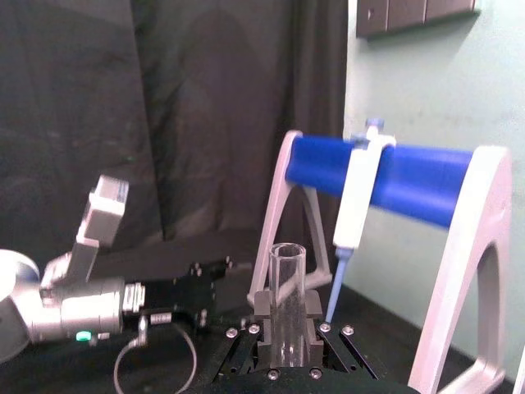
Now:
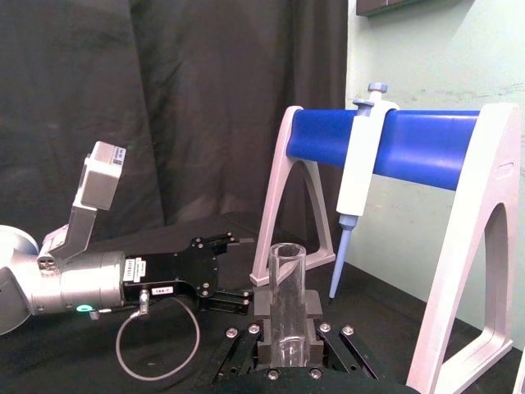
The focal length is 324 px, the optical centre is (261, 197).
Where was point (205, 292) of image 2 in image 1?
[203, 321]
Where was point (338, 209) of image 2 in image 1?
[335, 240]
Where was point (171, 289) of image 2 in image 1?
[169, 315]
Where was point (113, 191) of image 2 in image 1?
[116, 226]
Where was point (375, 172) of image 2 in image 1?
[372, 203]
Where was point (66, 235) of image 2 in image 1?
[68, 266]
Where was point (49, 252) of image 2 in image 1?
[51, 282]
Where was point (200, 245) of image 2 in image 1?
[199, 272]
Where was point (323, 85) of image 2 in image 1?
[323, 105]
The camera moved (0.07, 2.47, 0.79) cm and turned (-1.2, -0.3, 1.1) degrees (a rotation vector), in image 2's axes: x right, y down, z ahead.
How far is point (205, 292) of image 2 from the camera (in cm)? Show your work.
Same point in image 1: (203, 321)
Lens distortion: small
With the camera's turn undone = (203, 321) rotated by (1.2, 0.3, -1.1) degrees = (207, 314)
Shift in y = 314 − 292 = 22 px
Pixels from centre = 314 − 197 = 117 px
Depth = (focal length × move down − pixels from centre × move ahead) ÷ shift = (324 × 2.47 − 117 × 0.79) ÷ 22 = (800.28 − 92.43) ÷ 22 = 707.85 ÷ 22 = 32.2 cm
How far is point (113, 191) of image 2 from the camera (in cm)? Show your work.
Same point in image 1: (116, 226)
Lens distortion: small
With the camera's turn undone = (116, 226) rotated by (1.2, 0.3, -1.1) degrees = (119, 222)
Shift in y = 222 − 191 = 31 px
Pixels from centre = 222 − 197 = 25 px
Depth = (focal length × move down − pixels from centre × move ahead) ÷ shift = (324 × 2.47 − 25 × 0.79) ÷ 31 = (800.28 − 19.75) ÷ 31 = 780.53 ÷ 31 = 25.2 cm
